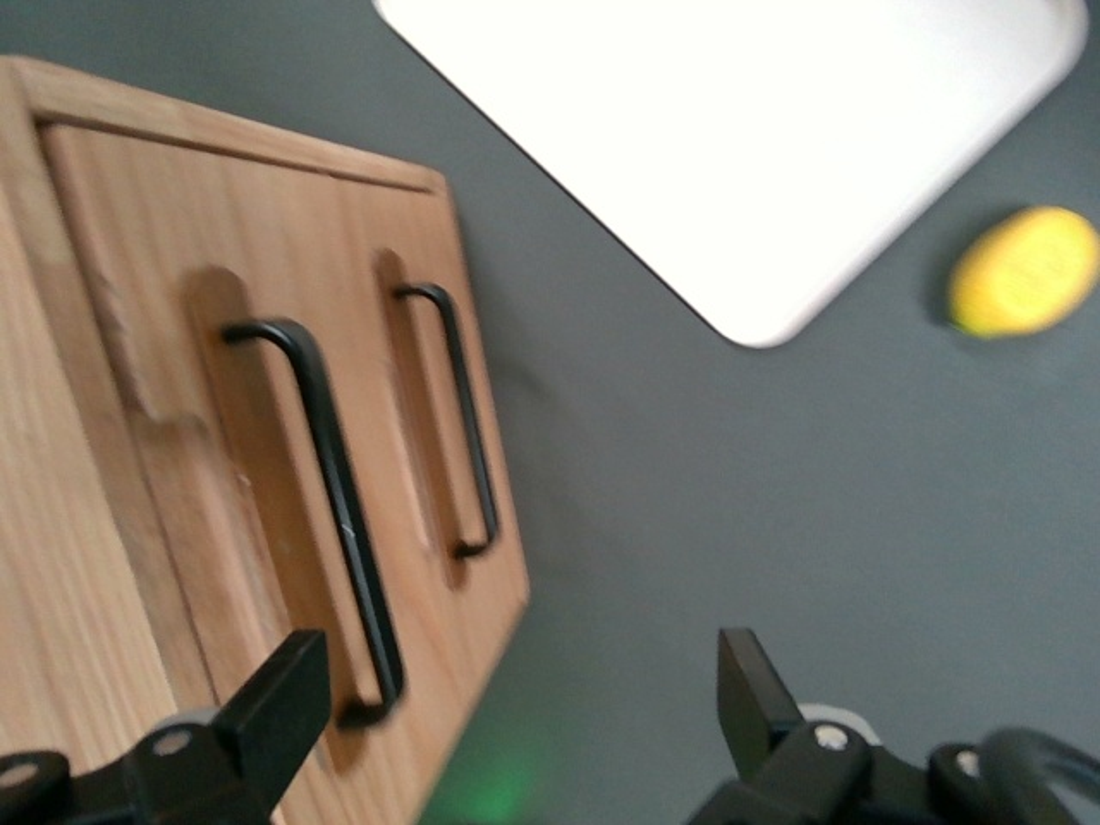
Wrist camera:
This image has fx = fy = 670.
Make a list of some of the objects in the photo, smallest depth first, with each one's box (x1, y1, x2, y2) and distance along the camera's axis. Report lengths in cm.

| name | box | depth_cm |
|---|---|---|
| wooden cabinet | [0, 60, 528, 823] | 21.6 |
| yellow lemon | [949, 206, 1100, 339] | 38.3 |
| white cutting board | [375, 0, 1088, 347] | 43.3 |

